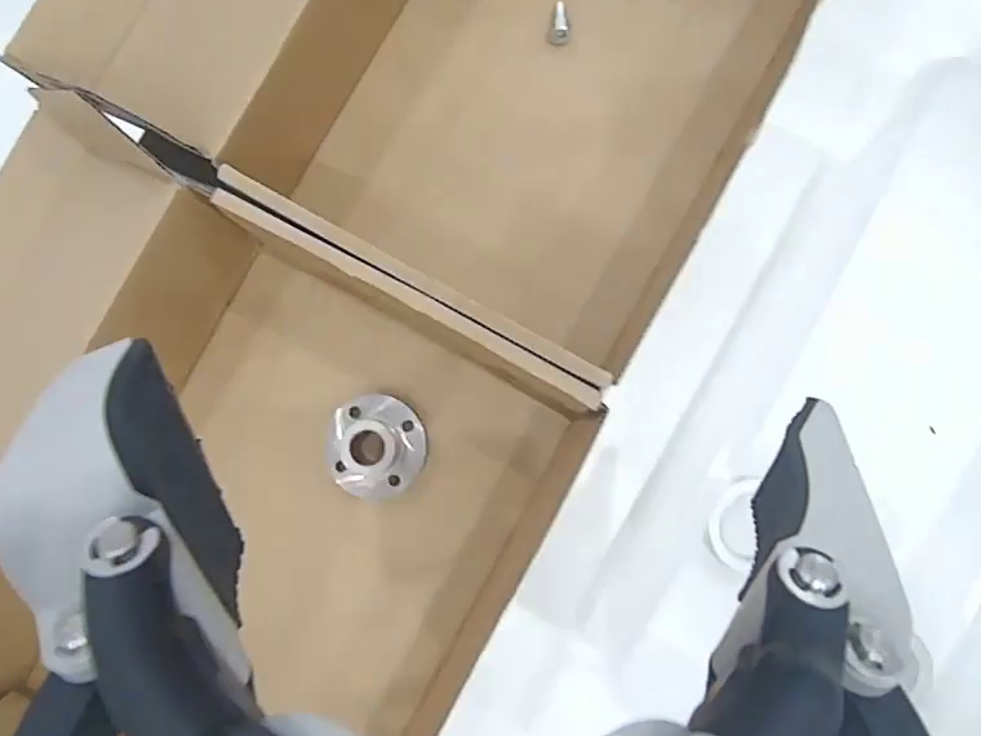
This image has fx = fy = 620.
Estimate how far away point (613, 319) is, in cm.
33.5
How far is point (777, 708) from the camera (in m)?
0.070
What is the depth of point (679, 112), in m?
0.341
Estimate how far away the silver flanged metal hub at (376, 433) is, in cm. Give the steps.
Actual size ~ 5.6 cm
Edges: (376, 394), (376, 499)
Apparent size = 499 - 394 = 105 px
Depth = focal length * actual size / apparent size = 620 * 5.6 / 105 = 33.1 cm
